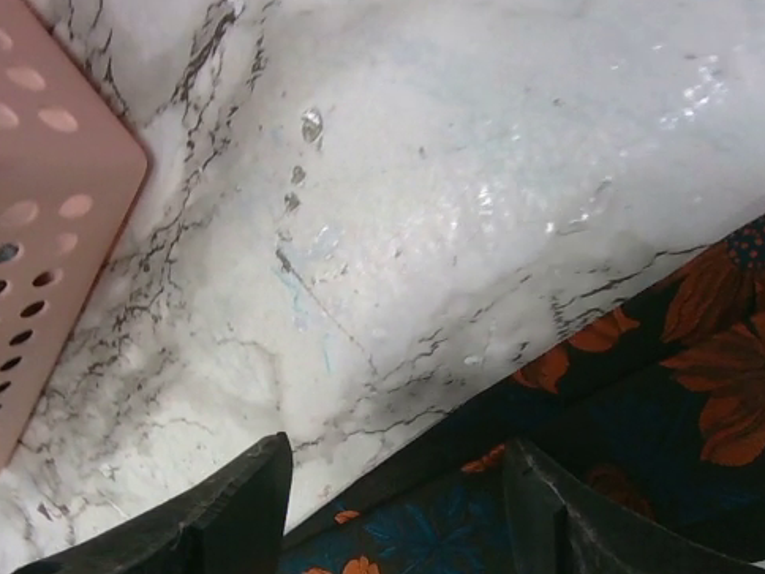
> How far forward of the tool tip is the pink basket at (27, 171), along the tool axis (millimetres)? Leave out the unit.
48
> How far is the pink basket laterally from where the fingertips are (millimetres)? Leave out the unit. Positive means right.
-86
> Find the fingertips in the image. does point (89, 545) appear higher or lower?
lower
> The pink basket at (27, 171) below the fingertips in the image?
no
